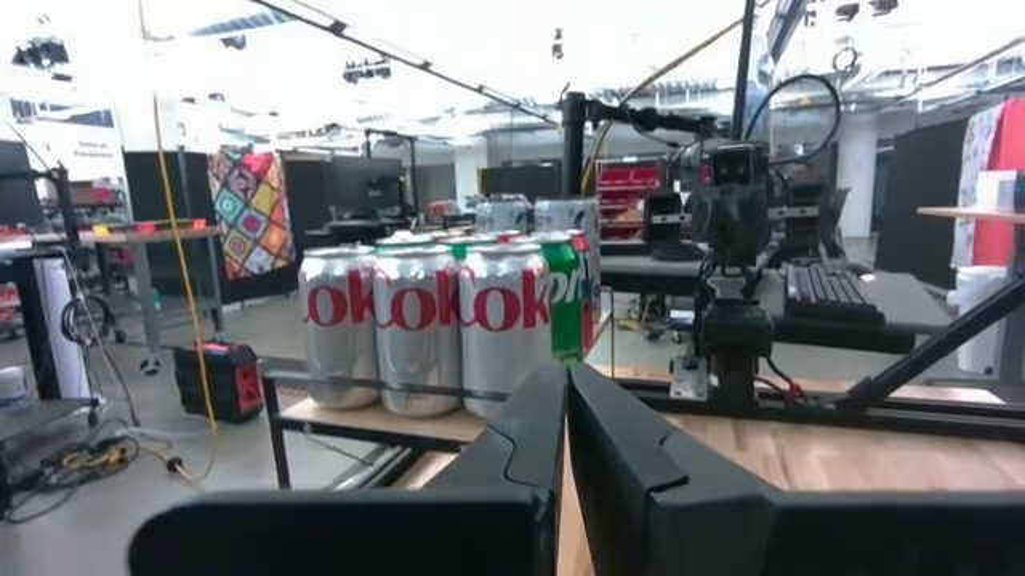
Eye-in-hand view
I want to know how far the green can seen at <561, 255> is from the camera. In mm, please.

419

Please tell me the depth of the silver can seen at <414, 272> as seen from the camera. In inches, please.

14.1

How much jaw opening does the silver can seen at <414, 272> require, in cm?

5.9

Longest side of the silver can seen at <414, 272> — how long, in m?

0.120

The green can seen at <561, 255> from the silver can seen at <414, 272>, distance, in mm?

123

